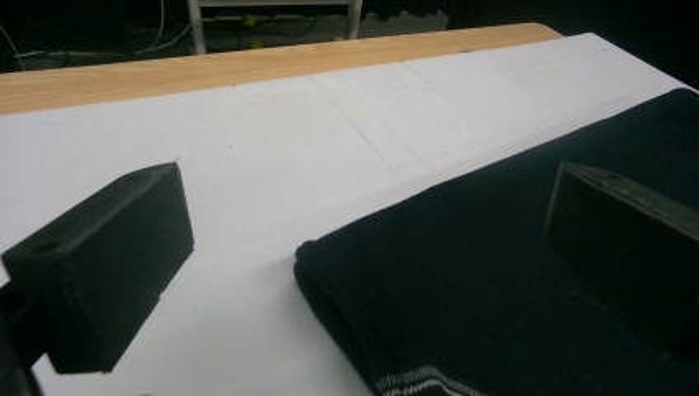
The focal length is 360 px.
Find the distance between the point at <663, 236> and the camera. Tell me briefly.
The camera is 5.4 centimetres from the point at <663, 236>.
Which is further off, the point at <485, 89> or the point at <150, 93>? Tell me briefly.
It's the point at <485, 89>.
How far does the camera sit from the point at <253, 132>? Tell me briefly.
The point at <253, 132> sits about 28.9 centimetres away.
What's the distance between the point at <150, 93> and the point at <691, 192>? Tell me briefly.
50.3 centimetres
